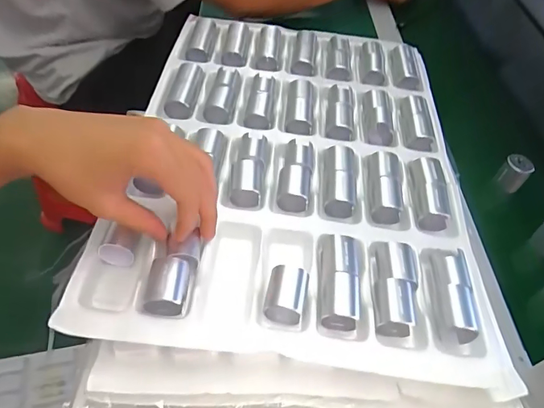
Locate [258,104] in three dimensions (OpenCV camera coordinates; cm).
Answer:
(-1.4, -10.6, 44.9)

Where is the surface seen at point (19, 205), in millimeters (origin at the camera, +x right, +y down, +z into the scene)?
(-692, 5, 1158)

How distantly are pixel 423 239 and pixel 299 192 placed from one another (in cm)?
11.6

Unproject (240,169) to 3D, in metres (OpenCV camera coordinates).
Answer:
(-0.029, -0.032, 0.392)

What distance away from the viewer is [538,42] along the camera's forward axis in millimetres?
1404

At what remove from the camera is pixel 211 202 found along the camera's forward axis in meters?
0.330

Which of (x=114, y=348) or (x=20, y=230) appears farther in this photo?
(x=20, y=230)

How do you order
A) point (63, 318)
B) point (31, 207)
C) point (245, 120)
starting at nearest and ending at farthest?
point (63, 318), point (245, 120), point (31, 207)

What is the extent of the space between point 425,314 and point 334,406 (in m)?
0.099

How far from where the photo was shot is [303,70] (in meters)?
0.510

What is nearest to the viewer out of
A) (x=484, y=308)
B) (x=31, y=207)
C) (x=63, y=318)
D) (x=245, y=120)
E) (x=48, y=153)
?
(x=48, y=153)

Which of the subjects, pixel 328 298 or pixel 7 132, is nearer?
pixel 7 132

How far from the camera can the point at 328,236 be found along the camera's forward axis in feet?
1.184

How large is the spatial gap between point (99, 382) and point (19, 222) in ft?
3.446

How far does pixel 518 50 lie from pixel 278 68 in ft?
4.176

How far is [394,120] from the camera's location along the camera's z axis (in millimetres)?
467

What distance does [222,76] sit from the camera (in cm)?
47.8

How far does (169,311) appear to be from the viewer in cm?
31.5

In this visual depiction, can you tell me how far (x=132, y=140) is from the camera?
0.910ft

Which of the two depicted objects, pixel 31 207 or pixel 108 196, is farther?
pixel 31 207

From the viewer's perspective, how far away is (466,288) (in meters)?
0.332

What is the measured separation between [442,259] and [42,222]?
1140 mm

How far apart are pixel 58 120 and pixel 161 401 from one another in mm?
207
